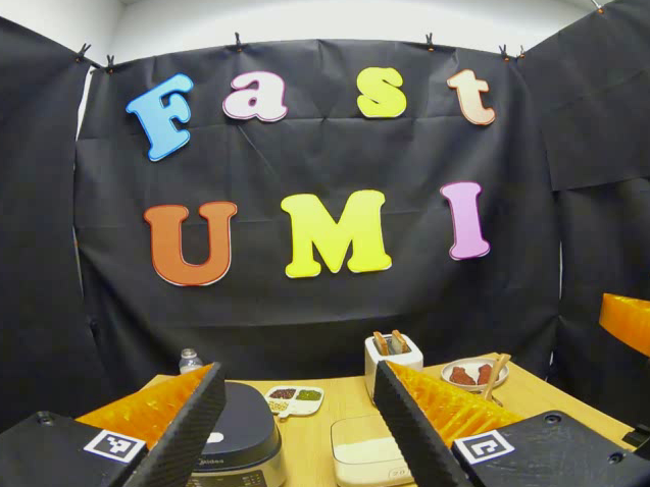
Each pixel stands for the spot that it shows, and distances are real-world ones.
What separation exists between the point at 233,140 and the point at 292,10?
1032mm

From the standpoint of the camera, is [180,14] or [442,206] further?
[180,14]

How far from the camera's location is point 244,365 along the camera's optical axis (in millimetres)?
975

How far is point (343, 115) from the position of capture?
1.031 m

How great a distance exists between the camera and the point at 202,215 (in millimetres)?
996

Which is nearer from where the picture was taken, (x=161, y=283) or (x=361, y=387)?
(x=361, y=387)

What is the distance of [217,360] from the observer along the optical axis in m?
0.966

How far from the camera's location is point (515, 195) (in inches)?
38.13

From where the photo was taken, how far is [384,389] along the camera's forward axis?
0.134m

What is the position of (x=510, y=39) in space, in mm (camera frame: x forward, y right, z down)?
(1026, 879, -1051)

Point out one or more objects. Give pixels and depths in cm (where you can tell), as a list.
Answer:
- clear lid [369, 457]
- small bottle [189, 360]: 69.5 cm
- white toaster [406, 359]

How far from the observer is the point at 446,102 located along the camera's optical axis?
99.0 cm

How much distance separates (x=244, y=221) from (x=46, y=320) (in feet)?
2.506

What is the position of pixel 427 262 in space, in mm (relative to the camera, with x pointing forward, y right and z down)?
(1017, 331, 71)

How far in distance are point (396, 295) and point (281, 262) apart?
39.1 cm

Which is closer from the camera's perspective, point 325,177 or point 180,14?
point 325,177

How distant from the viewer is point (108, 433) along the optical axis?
6.4 centimetres

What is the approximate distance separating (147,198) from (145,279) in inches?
12.23
